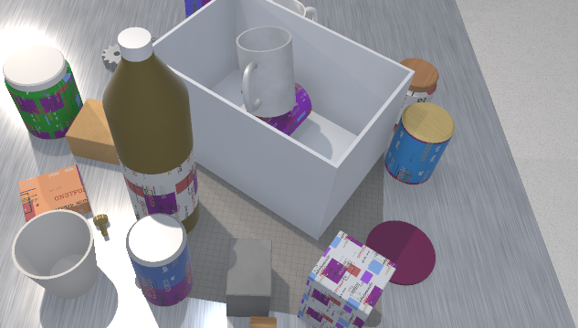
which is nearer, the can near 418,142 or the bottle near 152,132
It looks like the bottle is nearer.
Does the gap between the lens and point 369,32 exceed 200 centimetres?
No.
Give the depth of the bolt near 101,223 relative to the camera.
Close to 68.2 centimetres.
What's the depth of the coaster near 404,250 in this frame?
I'd say 70.8 centimetres.
